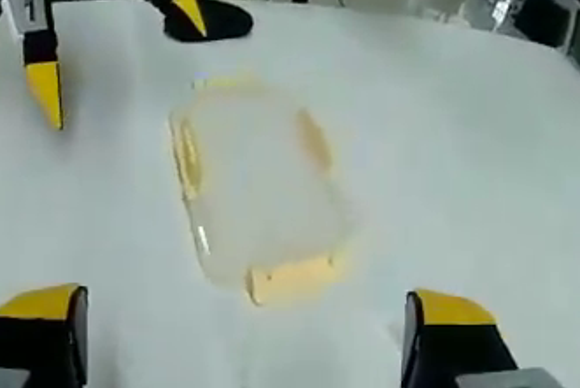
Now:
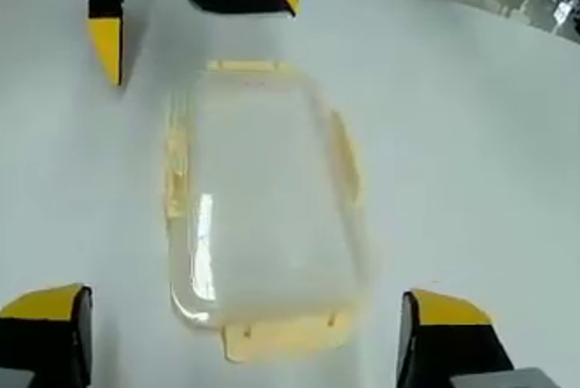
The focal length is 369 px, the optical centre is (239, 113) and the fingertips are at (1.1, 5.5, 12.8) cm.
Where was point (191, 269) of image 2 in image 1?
[211, 235]
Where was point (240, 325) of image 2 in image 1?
[263, 270]
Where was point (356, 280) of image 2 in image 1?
[344, 228]
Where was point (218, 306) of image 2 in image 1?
[238, 260]
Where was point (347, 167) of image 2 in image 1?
[321, 148]
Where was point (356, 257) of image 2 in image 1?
[341, 211]
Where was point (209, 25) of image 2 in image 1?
[188, 53]
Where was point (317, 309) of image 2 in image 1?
[319, 253]
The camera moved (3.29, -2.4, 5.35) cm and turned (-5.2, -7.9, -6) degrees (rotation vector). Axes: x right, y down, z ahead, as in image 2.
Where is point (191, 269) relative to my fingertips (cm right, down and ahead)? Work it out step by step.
Same point in image 1: (211, 235)
Lens distortion: small
Without the rotation = (211, 235) rotated by (5.2, 7.9, 6) degrees = (251, 198)
Disparity in y = 198 - 269 = -71 px
Pixels from centre = 198 - 113 = 85 px
Depth = (focal length * move down - pixels from centre * move ahead) / disparity = (369 * (-2.4) - 85 * 5.35) / (-71) = (-885.6 - 454.75) / (-71) = -1340.35 / (-71) = 18.9 cm
Right of the camera ~ -2.6 cm
Down from the camera ~ 8.6 cm
From the fingertips = (right, down, depth) - fingertips = (-2.6, 8.6, 18.9) - (1.1, 5.5, 12.8) = (-3.7, 3.1, 6.1) cm
Would the fingertips close on that exact spot? no
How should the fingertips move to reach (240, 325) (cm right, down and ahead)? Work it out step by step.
Same point in image 1: (263, 270)
Lens distortion: too large to triangulate
Estimated depth ~ 15.5 cm
Right of the camera ~ 0.1 cm
Down from the camera ~ 10.1 cm
From the fingertips = (right, down, depth) - fingertips = (0.1, 10.1, 15.5) - (1.1, 5.5, 12.8) = (-1.0, 4.6, 2.7) cm
Would the fingertips close on that exact spot? no
